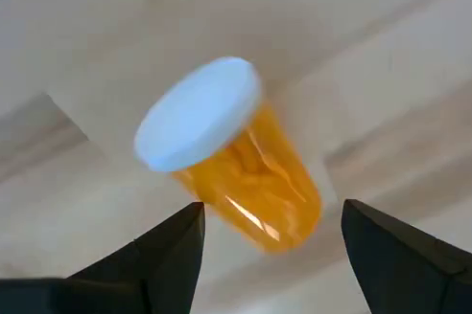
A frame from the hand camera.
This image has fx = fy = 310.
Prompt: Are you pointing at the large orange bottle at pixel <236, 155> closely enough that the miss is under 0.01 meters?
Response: nope

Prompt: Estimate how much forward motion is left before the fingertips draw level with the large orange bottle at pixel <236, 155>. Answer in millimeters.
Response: 7 millimeters

